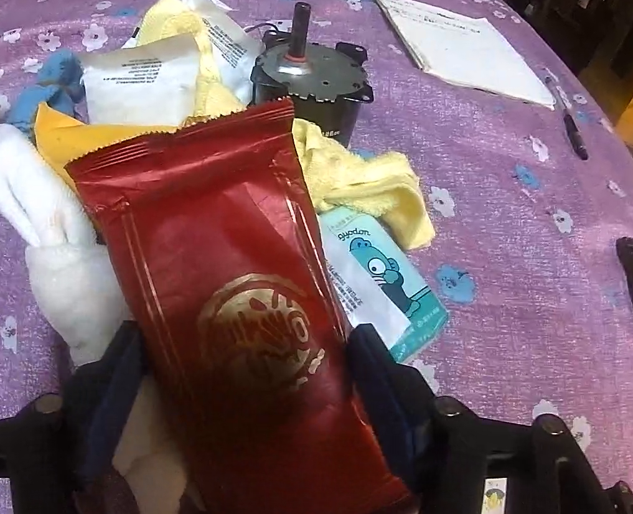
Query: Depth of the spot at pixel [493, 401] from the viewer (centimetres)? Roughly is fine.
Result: 16 centimetres
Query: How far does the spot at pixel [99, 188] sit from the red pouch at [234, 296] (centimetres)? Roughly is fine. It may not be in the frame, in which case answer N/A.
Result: 5 centimetres
